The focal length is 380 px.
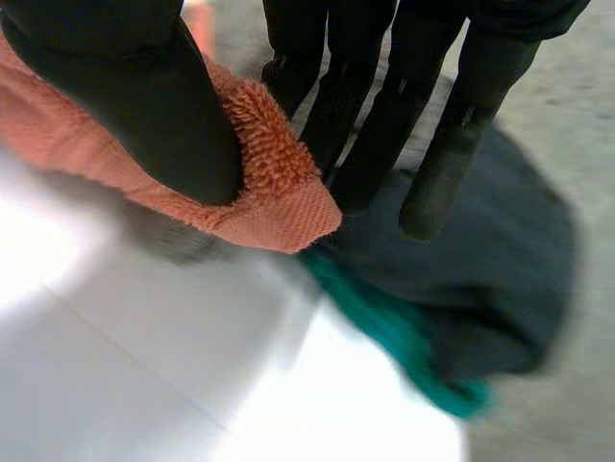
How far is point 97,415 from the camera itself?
11.62 inches

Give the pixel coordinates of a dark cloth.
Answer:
(519, 289)

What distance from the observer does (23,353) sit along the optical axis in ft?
0.926

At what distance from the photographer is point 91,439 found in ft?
0.941

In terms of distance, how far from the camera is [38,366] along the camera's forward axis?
0.935ft
